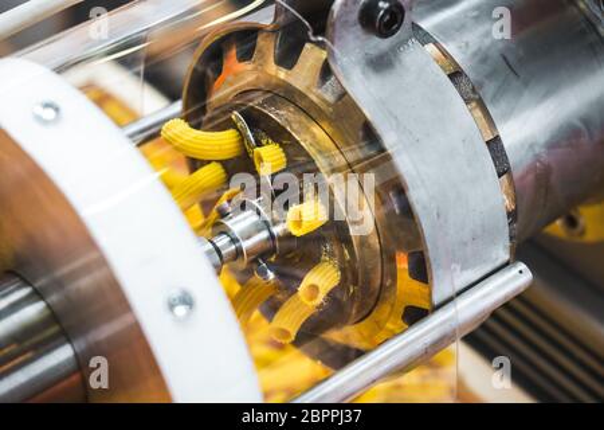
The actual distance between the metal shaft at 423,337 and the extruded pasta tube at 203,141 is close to 0.14 m.
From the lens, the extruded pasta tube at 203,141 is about 0.73 m away.
